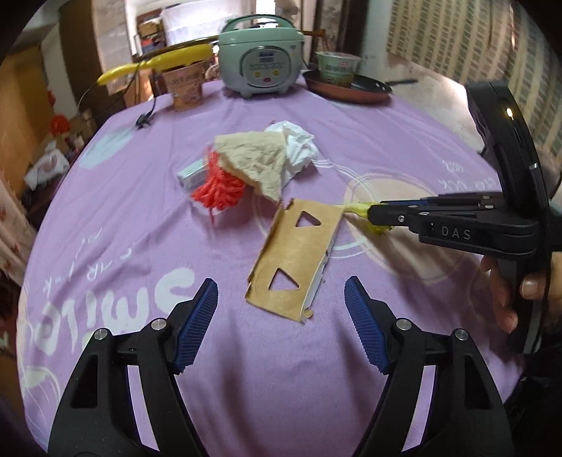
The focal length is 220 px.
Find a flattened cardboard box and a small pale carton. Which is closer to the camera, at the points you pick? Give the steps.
Flattened cardboard box: pixel (295, 260), depth ≈ 18.0 cm
Small pale carton: pixel (191, 172), depth ≈ 23.2 cm
Compare the depths: 18.0 < 23.2
Closer to the camera: flattened cardboard box
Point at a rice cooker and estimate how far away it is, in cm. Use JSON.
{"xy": [260, 70], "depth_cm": 38.2}
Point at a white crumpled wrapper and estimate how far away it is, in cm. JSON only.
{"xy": [295, 148], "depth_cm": 23.5}
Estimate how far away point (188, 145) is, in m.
0.316
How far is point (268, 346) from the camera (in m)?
0.140
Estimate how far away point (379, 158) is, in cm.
28.8
